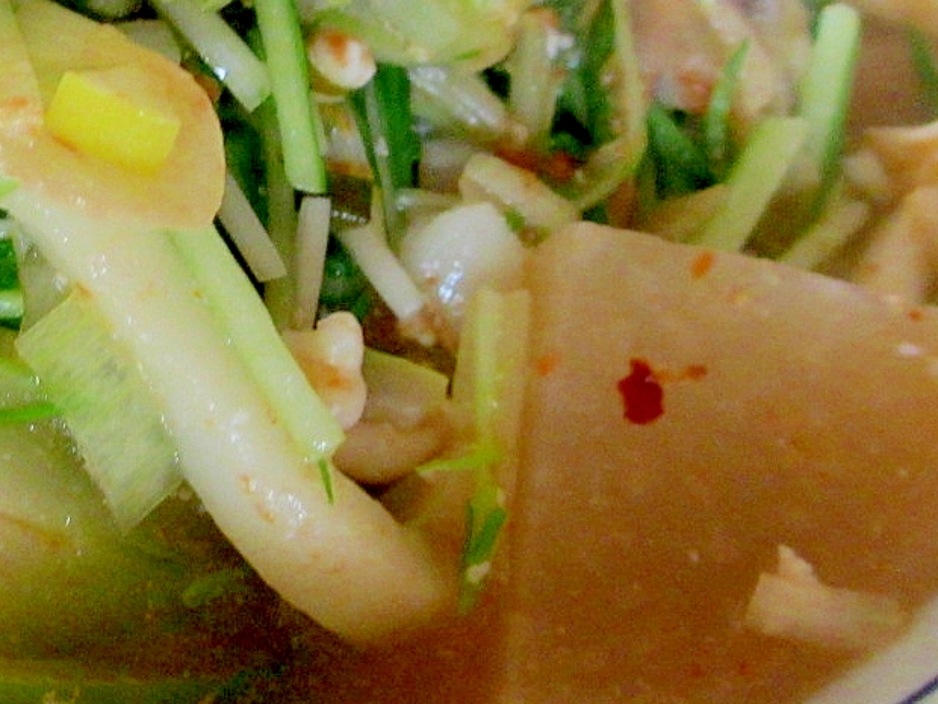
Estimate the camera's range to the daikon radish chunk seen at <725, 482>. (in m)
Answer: It's 0.168 m away.
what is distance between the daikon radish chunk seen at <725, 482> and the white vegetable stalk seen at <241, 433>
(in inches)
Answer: Around 1.4 in.
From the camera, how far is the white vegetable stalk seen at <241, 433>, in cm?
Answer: It's roughly 16.0 cm from the lens.
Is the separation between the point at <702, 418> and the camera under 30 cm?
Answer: Yep
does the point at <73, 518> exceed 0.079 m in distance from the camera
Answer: Yep
